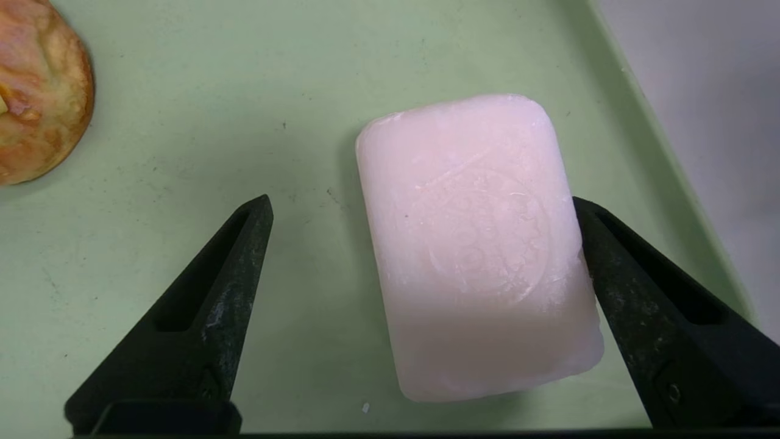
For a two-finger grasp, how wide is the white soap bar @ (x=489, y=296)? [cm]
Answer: About 5.8 cm.
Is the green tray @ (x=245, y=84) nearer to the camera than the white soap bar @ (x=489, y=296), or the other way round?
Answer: The white soap bar.
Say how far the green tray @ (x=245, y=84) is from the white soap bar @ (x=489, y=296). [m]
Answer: About 0.120 m.
